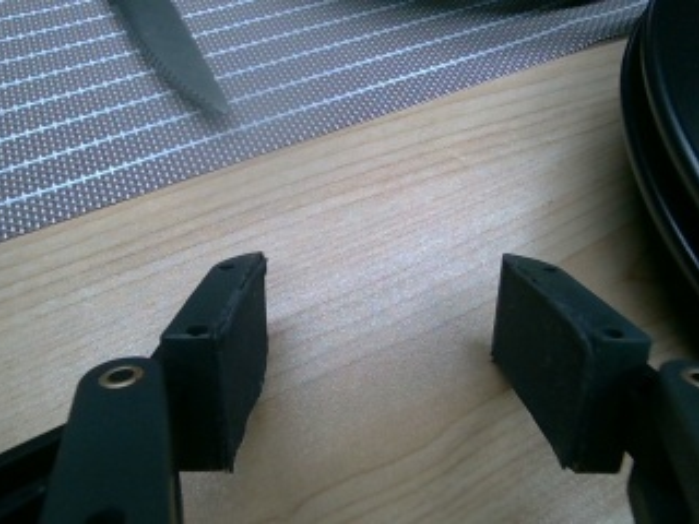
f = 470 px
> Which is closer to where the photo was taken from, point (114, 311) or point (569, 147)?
Point (114, 311)
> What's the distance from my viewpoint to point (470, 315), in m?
0.113 meters
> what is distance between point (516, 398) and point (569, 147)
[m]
0.081 meters
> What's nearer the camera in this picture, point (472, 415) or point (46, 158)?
Point (472, 415)
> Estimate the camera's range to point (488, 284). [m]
0.118 meters
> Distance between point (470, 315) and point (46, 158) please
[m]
0.125 meters
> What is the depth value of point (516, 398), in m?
0.104 meters
